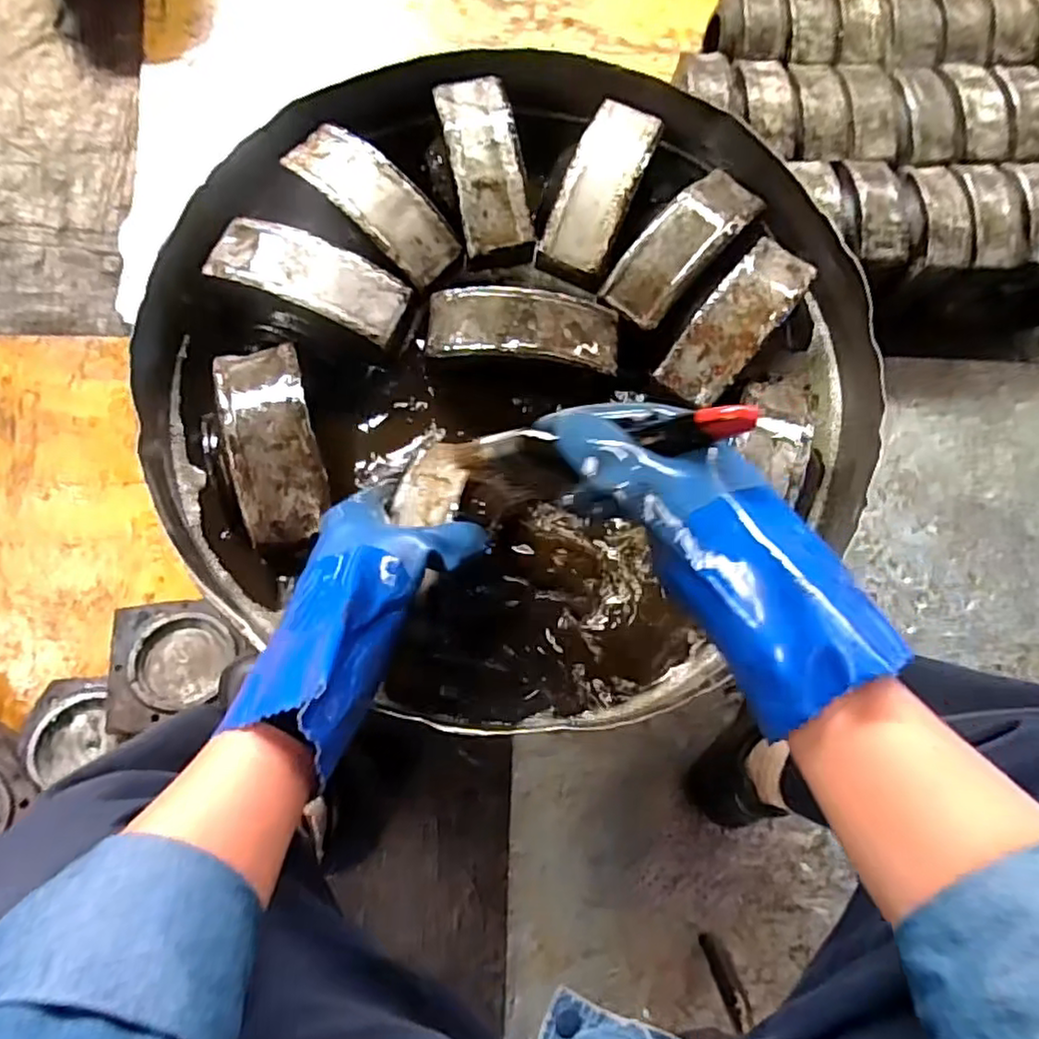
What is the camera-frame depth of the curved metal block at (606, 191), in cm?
58.1
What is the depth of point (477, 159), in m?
0.560
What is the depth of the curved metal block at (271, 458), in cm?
50.0
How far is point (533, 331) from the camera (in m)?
0.531
